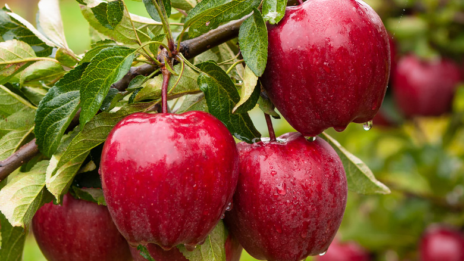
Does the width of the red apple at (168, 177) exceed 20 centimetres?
no

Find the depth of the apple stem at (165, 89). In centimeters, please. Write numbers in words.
forty-seven centimetres

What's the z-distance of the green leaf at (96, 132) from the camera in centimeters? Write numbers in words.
forty-eight centimetres

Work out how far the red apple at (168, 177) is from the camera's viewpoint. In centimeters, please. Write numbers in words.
forty-five centimetres

